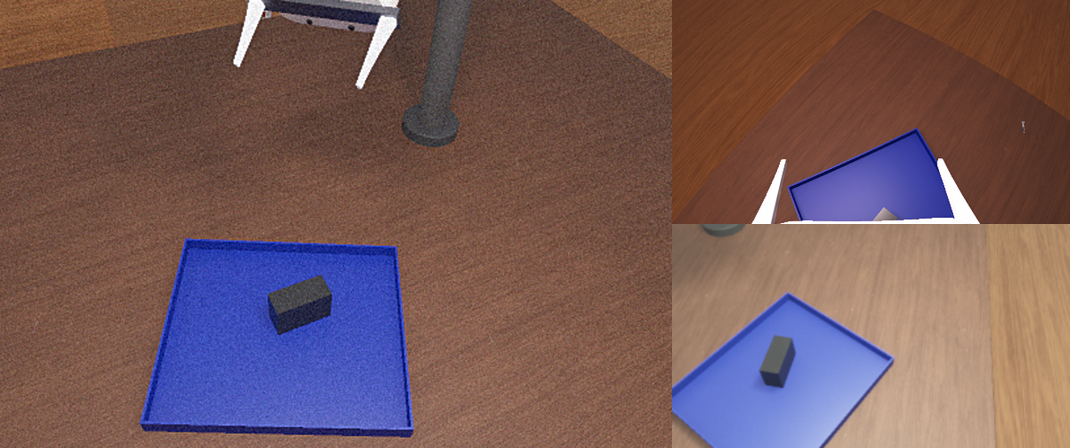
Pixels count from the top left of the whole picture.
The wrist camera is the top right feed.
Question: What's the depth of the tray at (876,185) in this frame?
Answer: approximately 47.9 centimetres

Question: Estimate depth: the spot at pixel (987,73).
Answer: approximately 59.0 centimetres

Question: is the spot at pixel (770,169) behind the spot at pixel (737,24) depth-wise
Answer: nope

